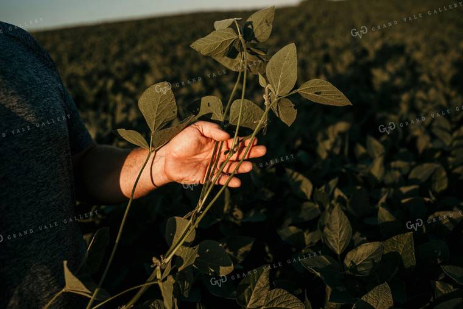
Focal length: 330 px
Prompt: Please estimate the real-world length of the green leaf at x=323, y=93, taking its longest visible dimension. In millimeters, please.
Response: I'd put the green leaf at x=323, y=93 at 92 mm.

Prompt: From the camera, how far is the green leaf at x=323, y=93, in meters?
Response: Estimated at 0.558 m.

